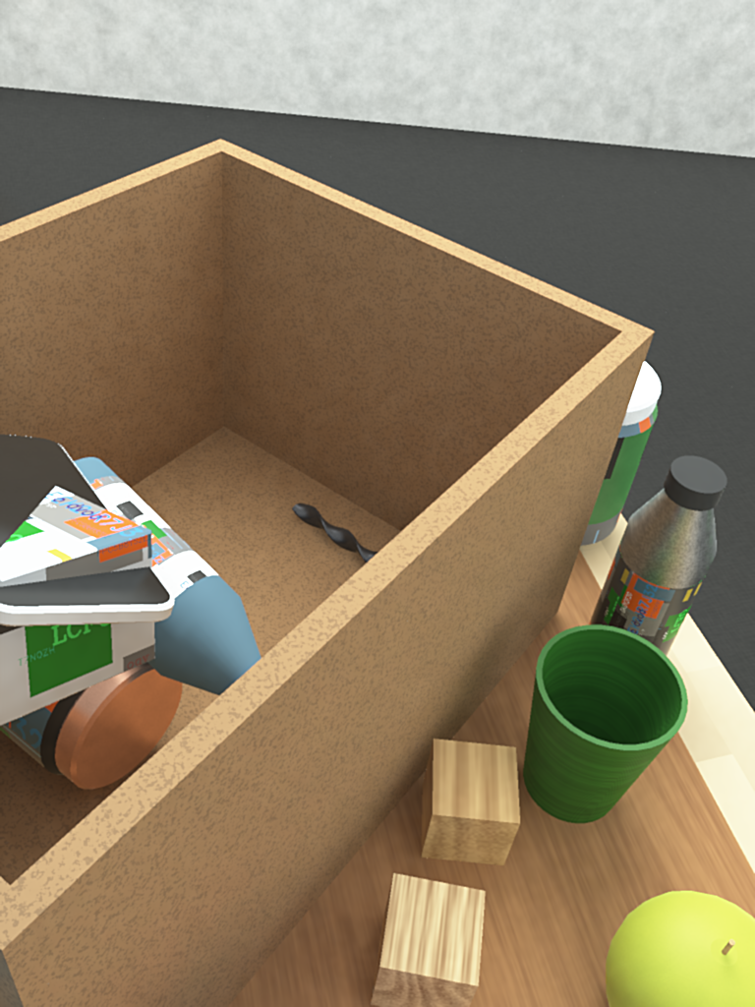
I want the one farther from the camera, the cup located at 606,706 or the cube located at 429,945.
cup
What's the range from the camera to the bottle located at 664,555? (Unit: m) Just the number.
0.538
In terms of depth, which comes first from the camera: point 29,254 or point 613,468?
point 29,254
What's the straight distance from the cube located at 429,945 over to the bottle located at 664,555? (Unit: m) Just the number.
0.236
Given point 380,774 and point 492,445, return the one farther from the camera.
point 492,445
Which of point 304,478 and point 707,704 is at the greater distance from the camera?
point 304,478
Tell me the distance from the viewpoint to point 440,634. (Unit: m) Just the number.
0.449
